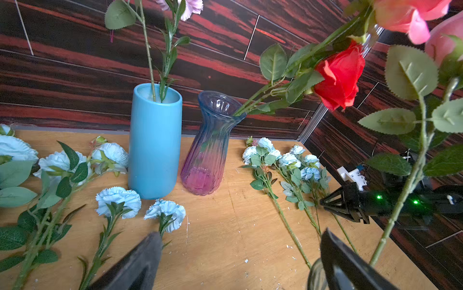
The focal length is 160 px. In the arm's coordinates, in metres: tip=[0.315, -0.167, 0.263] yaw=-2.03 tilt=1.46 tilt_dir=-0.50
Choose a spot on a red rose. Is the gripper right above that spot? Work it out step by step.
Red rose: at (338, 75)
Going straight down, the gripper lands: below the image
Error right in the image ≈ 0.084 m
Error up in the image ≈ 0.139 m
Image right, in the arm's axes = (cos(yaw), sin(yaw)) = (cos(-2.03), sin(-2.03)) = (-0.443, -0.896)
Image up, in the arm's axes = (-sin(yaw), cos(yaw)) = (0.896, -0.443)
Move = error right × image right + error up × image up = 0.084 × (-0.443, -0.896) + 0.139 × (0.896, -0.443) = (0.087, -0.137) m
Goal = tip + move = (0.315, -0.167) + (0.087, -0.137) = (0.402, -0.304) m
Distance to move = √(0.087² + (-0.137)²) = 0.162 m
Lined up (within 0.02 m)? 0.162 ≥ 0.02, so no
